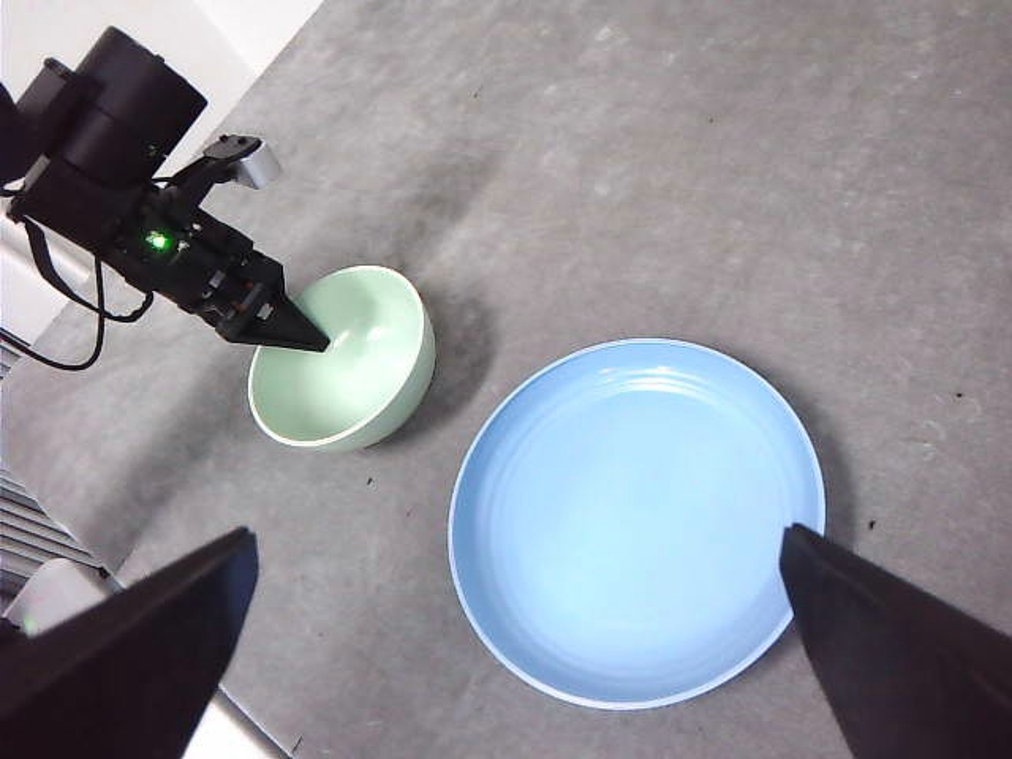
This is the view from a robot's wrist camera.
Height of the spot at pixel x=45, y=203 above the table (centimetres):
21
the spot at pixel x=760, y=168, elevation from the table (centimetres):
0
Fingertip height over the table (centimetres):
26
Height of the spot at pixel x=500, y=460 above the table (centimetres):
2
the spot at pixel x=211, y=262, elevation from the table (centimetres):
13
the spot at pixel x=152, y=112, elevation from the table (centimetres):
21
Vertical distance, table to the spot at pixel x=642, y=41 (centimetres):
0
